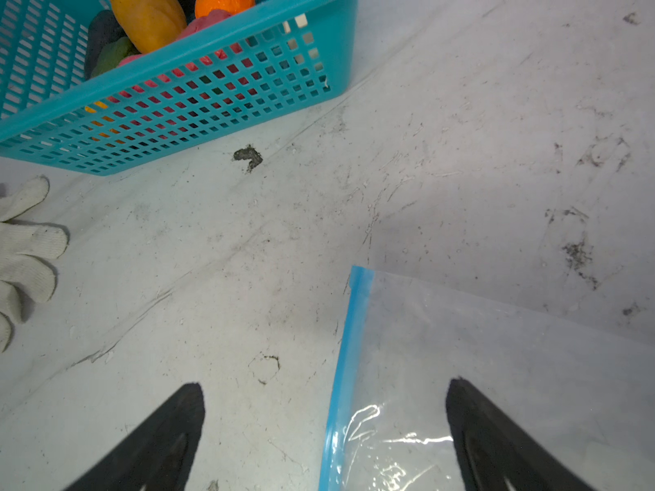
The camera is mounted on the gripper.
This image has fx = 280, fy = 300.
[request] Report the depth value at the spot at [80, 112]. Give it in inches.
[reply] 7.3 inches.
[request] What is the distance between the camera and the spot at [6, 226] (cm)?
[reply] 30.1 centimetres.
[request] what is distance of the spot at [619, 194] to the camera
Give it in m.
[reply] 0.173 metres.
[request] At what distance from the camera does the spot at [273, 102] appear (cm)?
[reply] 22.3 centimetres.
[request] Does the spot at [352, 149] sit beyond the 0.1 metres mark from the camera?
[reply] Yes.
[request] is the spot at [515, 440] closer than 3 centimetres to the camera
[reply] No.
